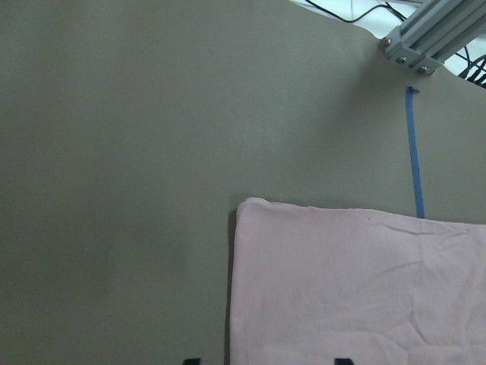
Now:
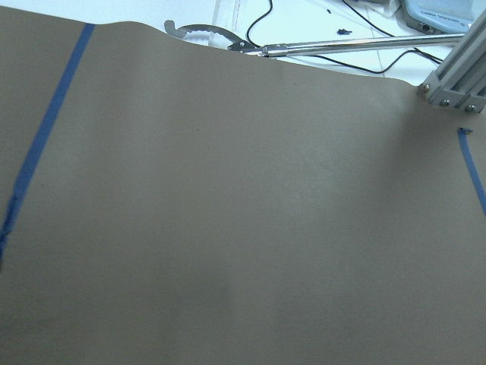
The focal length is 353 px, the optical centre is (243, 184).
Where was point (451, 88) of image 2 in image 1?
[410, 46]
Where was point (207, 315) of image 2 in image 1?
[146, 221]
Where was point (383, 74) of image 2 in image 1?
[353, 24]
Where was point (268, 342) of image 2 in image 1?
[201, 250]
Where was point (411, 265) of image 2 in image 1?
[339, 201]
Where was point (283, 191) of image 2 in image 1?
[235, 117]
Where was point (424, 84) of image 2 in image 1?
[387, 38]
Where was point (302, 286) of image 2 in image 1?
[240, 206]
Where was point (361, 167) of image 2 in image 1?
[313, 108]
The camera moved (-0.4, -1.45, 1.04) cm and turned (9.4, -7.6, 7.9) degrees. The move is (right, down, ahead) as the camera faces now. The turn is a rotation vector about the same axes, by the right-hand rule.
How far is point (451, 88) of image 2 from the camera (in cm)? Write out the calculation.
Match in image 1: (410, 46)
Lens distortion: small
With the camera's turn undone = (410, 46) rotated by (-9.4, 7.6, -7.9) degrees = (442, 77)
Parallax in y = 77 - 88 = -11 px
Pixels from centre = 77 - 184 = -107 px
Depth = (focal length * move down - pixels from centre * move ahead) / parallax = (353 * (-1.45) - (-107) * 1.04) / (-11) = (-511.85 - (-111.28)) / (-11) = -400.57 / (-11) = 36.4 cm
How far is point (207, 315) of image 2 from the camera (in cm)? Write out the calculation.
Match in image 1: (146, 221)
Lens distortion: small
With the camera's turn undone = (146, 221) rotated by (-9.4, 7.6, -7.9) degrees = (202, 289)
Parallax in y = 289 - 315 = -26 px
Pixels from centre = 289 - 184 = 105 px
Depth = (focal length * move down - pixels from centre * move ahead) / parallax = (353 * (-1.45) - 105 * 1.04) / (-26) = (-511.85 - 109.2) / (-26) = -621.05 / (-26) = 23.9 cm
